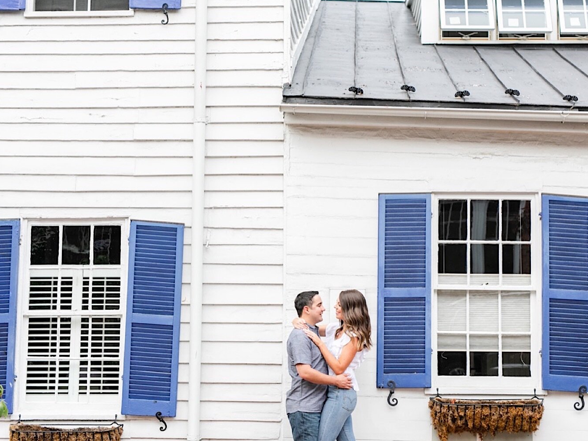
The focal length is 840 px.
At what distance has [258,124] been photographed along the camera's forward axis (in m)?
7.39

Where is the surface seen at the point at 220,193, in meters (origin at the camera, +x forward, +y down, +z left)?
(7.34, -0.24, 0.64)

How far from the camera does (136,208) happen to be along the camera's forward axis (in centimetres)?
736

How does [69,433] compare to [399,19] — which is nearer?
[69,433]

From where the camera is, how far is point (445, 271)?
7307mm

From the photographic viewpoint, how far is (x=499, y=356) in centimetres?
721

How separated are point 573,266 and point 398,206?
1572mm

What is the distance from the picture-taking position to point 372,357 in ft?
23.6

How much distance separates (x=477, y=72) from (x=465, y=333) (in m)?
2.54

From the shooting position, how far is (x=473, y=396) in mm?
7109

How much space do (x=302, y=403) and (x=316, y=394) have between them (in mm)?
123

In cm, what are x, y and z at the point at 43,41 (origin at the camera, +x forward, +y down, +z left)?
(761, -161, 225)

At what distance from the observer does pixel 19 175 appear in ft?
24.5

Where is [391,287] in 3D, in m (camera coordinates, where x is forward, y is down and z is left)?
(7.15, 0.57, -0.83)

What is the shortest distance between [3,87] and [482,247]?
4.48m

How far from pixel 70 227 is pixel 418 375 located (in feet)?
10.8

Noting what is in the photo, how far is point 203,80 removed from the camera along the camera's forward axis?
24.2 feet

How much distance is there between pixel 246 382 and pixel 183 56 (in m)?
2.91

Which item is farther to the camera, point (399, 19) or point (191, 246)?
point (399, 19)

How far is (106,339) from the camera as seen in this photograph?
7.38 m
